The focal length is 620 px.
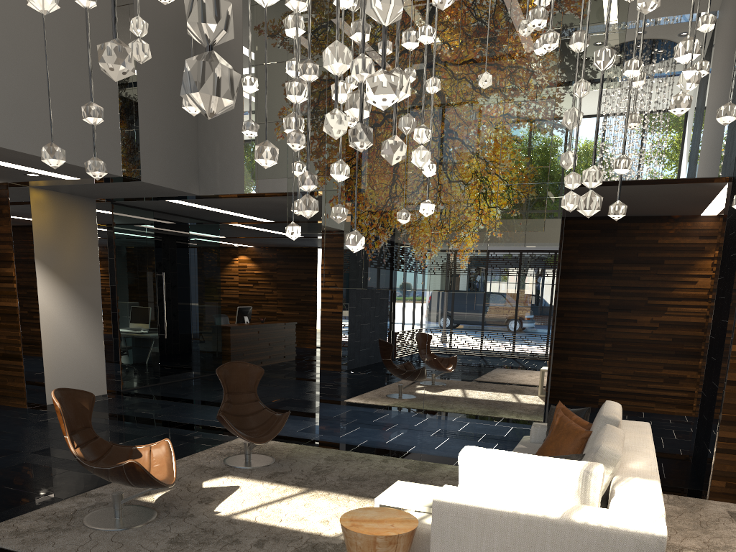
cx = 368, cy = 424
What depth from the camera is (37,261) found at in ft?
26.4

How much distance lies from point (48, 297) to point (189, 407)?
7.65 feet

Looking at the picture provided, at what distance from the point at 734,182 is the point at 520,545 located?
487 centimetres

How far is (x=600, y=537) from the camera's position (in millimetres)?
2701

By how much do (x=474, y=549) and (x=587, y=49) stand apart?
5.61 meters

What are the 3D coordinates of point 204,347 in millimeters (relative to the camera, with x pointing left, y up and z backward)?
(3015, 1427, -11429)

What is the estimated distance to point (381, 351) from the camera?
24.8 feet

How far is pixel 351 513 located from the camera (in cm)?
318

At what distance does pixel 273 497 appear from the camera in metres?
4.94

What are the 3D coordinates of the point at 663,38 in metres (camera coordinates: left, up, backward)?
(-2.80, 3.66, -5.87)

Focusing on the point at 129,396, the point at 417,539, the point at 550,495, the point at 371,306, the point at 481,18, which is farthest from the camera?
the point at 129,396

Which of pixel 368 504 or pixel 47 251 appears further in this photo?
pixel 47 251

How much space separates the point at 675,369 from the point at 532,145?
4803mm

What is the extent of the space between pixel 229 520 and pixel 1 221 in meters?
5.77

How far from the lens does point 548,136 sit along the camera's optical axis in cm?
557

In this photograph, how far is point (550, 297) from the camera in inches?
263

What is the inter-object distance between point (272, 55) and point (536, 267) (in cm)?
354

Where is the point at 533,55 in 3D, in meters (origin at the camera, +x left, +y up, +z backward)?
(-1.47, 3.28, -5.50)

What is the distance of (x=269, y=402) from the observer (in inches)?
357

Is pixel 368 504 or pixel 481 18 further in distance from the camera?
pixel 481 18

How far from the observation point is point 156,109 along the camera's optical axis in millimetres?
7254

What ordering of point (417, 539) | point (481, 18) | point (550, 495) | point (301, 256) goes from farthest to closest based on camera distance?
point (301, 256), point (481, 18), point (417, 539), point (550, 495)

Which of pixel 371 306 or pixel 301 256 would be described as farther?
pixel 301 256
